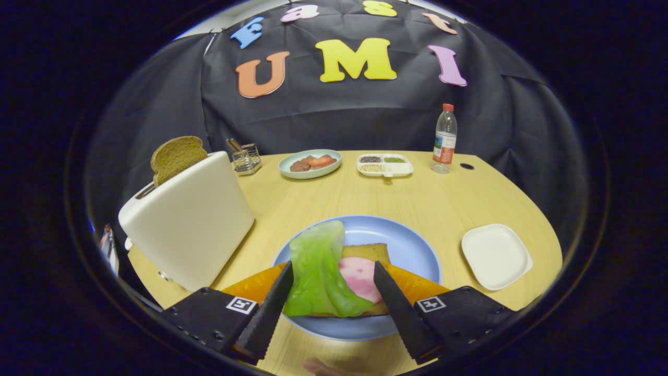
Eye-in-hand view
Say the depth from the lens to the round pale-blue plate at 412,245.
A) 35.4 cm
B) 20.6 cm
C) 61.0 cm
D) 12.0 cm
B
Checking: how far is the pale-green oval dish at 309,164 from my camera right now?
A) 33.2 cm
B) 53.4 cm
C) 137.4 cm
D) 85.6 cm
B
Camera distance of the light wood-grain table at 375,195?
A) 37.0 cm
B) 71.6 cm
A
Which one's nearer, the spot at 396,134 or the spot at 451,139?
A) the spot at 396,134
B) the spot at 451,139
B
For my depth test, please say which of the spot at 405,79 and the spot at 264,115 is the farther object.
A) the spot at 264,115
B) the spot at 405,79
A
